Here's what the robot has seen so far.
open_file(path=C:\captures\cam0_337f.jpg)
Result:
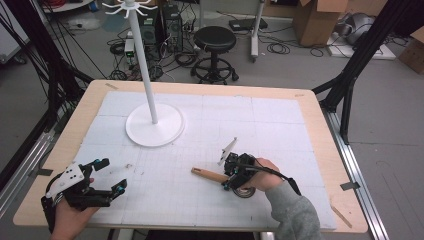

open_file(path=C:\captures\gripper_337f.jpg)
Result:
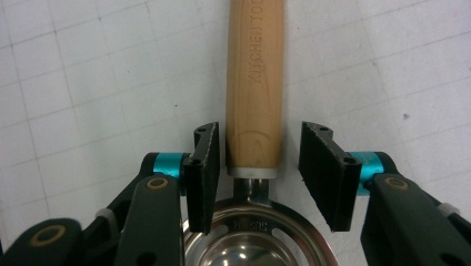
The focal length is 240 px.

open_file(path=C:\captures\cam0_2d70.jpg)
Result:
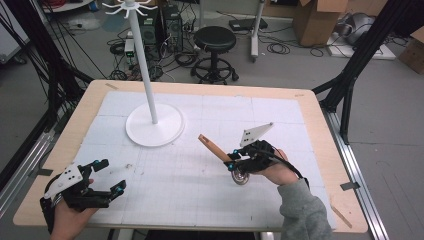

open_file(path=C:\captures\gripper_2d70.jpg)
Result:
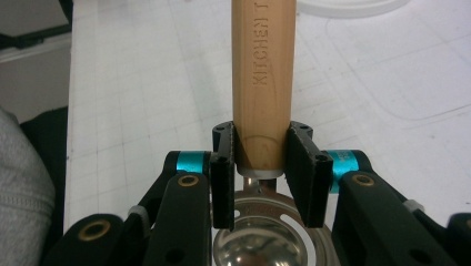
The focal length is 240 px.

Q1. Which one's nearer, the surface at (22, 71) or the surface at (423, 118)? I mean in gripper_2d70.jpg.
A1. The surface at (423, 118)

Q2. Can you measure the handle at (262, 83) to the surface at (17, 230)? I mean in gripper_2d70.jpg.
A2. Approx. 26.5 cm

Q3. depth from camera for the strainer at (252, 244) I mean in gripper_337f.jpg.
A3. Approx. 9.9 cm

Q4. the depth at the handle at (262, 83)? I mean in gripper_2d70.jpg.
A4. Approx. 8.2 cm

